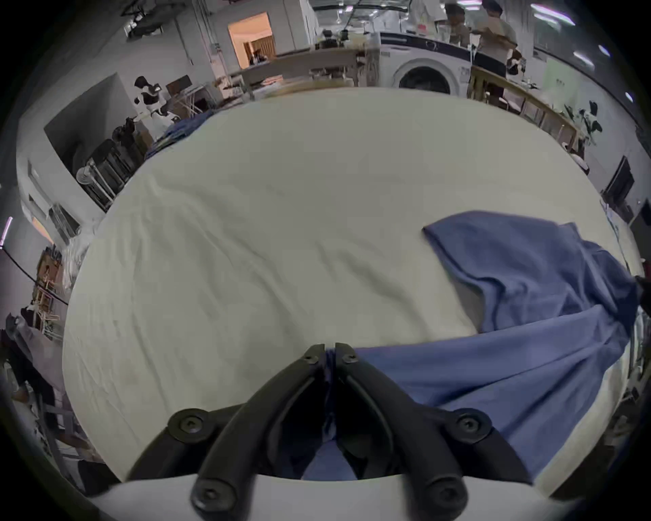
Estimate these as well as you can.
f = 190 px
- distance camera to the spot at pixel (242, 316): 154 millimetres
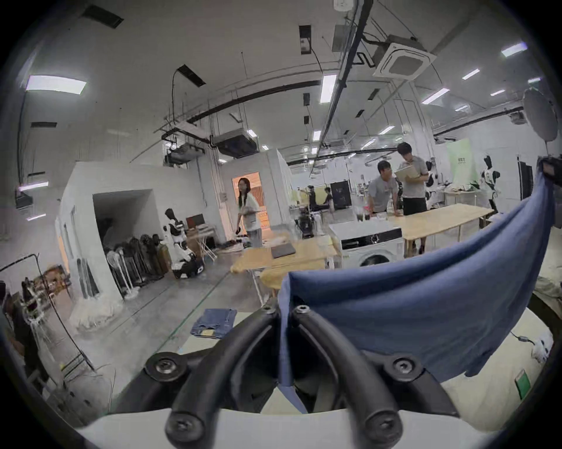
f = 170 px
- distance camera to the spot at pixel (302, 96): 5504 millimetres
